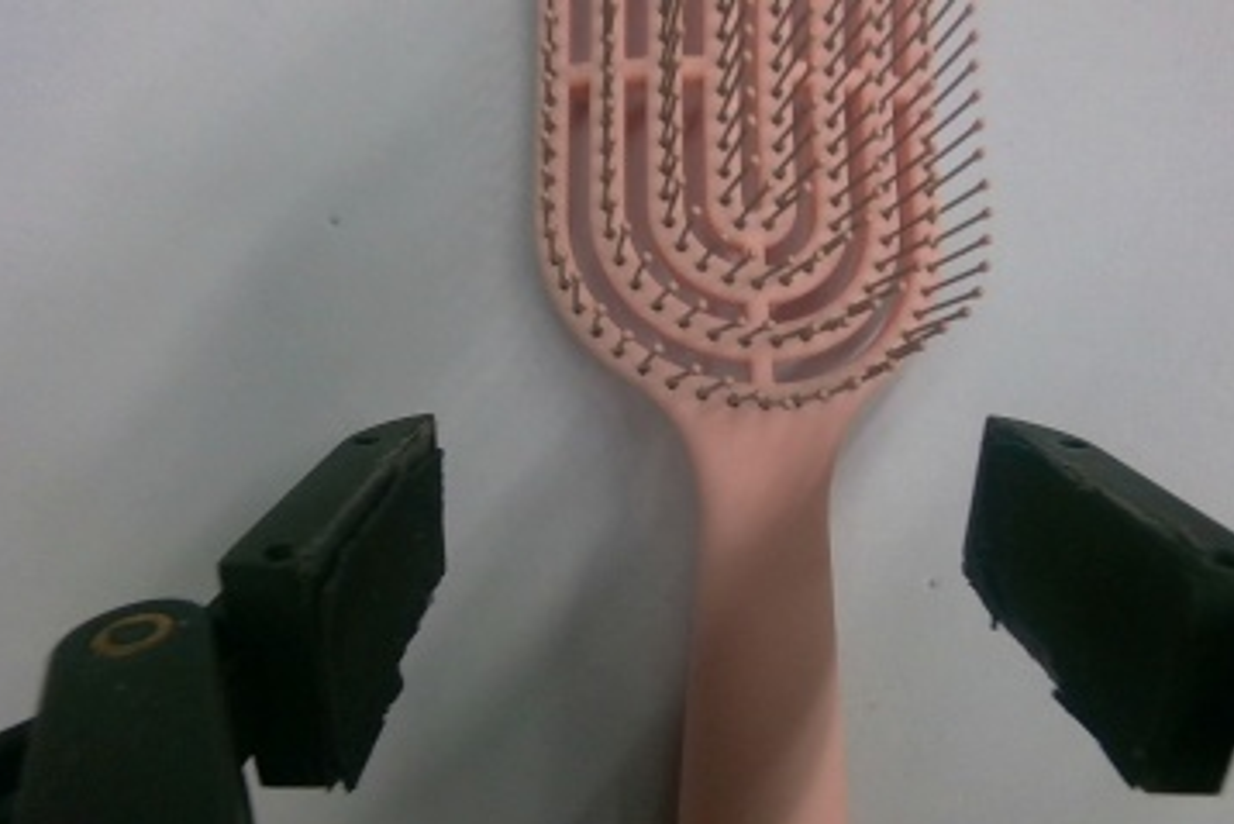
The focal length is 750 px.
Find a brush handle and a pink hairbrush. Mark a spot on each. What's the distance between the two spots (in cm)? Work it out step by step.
Brush handle: at (766, 729), depth ≈ 11.0 cm
Pink hairbrush: at (760, 215), depth ≈ 12.6 cm
Offset in the image plane ≈ 8.0 cm
Depth offset = 12.6 - 11.0 = 1.6 cm
Distance = sqrt(offset in the image plane^2 + depth offset^2) = sqrt(8.0^2 + 1.6^2) = 8.2 cm
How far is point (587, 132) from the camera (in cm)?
13.2
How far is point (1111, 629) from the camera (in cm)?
7.3
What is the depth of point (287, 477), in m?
0.131
